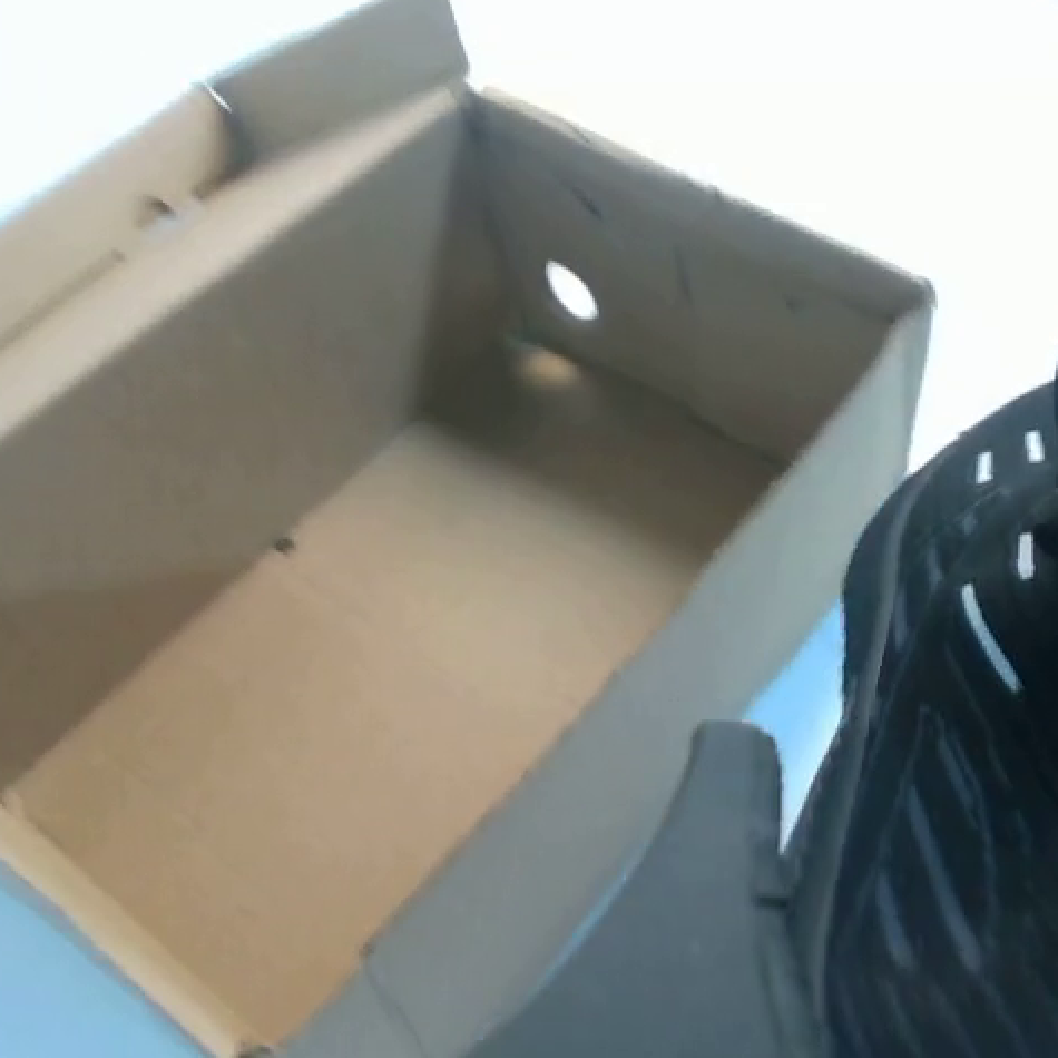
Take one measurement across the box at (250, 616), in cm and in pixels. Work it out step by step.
Physical span: about 31.1 cm
Edges: (38, 887), (618, 150)
Span in the image = sqrt((618 - 38)^2 + (887 - 150)^2) = 938 px
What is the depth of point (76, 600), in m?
0.508
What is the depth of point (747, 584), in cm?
43.6
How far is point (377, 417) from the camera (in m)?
0.587
